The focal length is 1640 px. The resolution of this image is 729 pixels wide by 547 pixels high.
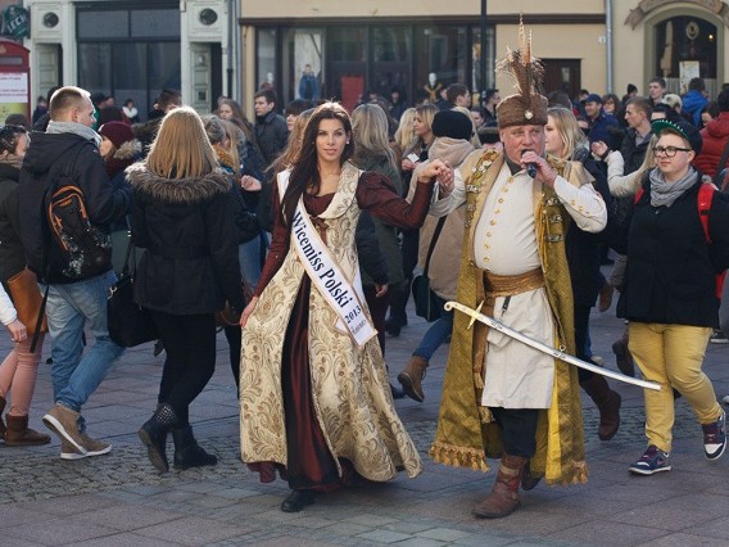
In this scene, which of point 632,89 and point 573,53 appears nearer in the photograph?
point 632,89

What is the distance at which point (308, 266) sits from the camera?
7.55 m

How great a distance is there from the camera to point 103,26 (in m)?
39.2

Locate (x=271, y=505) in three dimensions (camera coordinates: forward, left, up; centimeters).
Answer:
(759, 43, -107)

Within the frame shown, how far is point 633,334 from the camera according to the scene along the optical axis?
27.2 feet

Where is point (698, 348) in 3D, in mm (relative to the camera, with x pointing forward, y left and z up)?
(8065, -1641, -368)

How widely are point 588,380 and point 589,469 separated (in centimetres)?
72

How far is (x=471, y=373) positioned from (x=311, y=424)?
77 cm

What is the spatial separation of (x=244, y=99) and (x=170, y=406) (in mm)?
27996

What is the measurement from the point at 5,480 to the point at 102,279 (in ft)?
4.29

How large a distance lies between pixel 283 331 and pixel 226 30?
29188 mm

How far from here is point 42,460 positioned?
8.61 m

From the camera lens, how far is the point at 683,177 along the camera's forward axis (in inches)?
318

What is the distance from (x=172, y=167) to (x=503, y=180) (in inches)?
69.9

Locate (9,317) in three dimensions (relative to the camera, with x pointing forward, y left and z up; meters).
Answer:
(7.51, 1.62, -0.20)

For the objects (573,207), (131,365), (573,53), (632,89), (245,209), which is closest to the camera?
(573,207)

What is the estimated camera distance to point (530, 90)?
24.0ft

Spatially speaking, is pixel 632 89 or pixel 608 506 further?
pixel 632 89

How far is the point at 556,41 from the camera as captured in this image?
31676 millimetres

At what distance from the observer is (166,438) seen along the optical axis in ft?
27.5

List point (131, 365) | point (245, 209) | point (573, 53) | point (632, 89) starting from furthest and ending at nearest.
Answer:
point (573, 53)
point (632, 89)
point (131, 365)
point (245, 209)

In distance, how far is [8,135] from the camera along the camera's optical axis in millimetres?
9522

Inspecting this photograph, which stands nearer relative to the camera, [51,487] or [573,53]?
[51,487]
